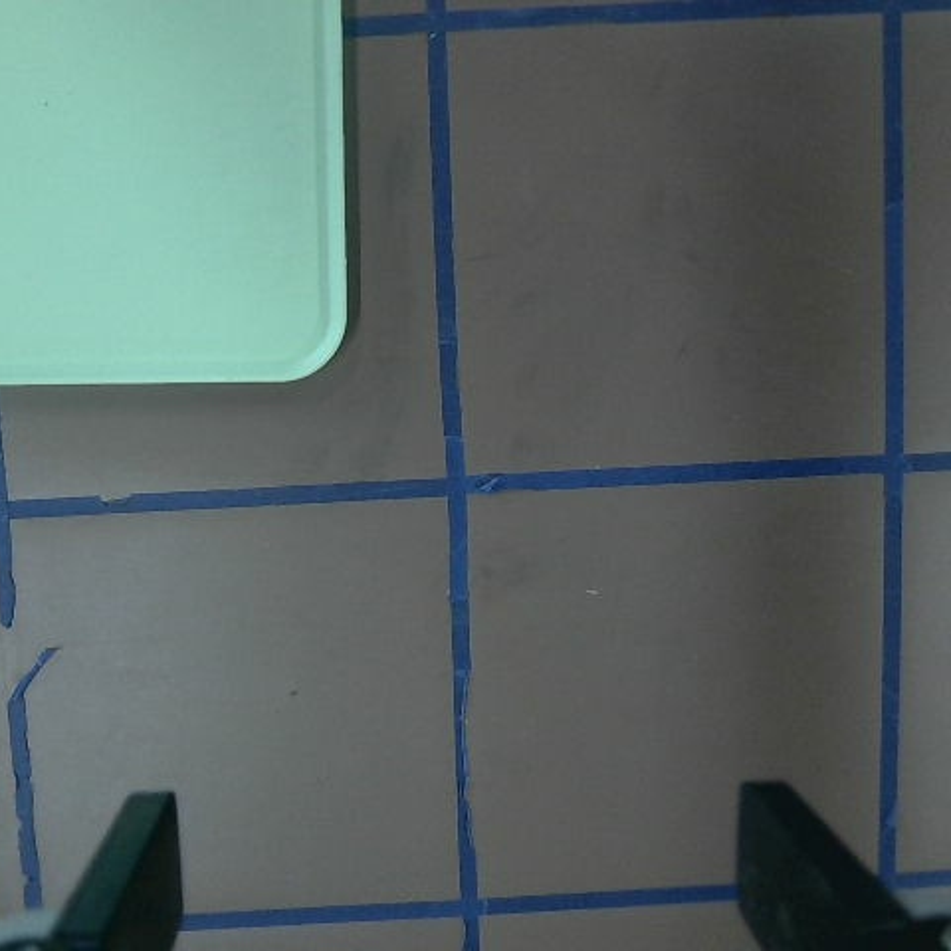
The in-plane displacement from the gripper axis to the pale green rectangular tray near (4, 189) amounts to 20.9 centimeters left and 17.3 centimeters up.
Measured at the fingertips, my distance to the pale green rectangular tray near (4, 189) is 42.4 centimeters.
